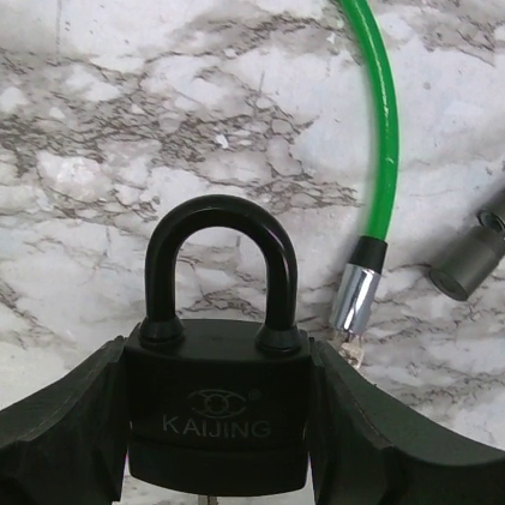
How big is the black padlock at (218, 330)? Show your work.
Real span ≈ 8.2 cm
Edge pixels: (218, 196), (218, 494)
Span in pixels = 494 - 196 = 298 px
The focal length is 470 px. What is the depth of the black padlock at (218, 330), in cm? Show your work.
Distance = focal length × real span / span in pixels = 470 × 8.2 / 298 = 12.9 cm
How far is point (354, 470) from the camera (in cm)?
8.3
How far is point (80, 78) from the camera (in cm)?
24.7
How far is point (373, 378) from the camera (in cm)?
31.0
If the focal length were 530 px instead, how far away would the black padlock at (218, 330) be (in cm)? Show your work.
Distance = focal length × real span / span in pixels = 530 × 8.2 / 298 = 14.6 cm
